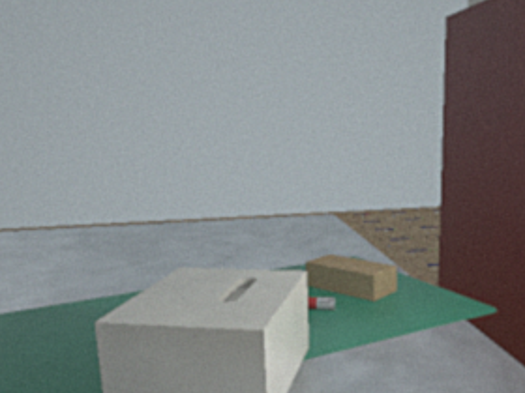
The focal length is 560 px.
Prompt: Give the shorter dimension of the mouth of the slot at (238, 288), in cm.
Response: 1.7 cm

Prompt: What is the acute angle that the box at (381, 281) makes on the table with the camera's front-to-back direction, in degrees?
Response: 44 degrees

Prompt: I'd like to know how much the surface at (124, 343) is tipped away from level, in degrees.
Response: 90 degrees

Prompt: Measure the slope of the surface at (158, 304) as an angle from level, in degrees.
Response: 0 degrees

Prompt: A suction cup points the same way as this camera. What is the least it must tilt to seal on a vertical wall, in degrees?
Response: 8 degrees

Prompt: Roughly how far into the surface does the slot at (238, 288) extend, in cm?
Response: 0.9 cm

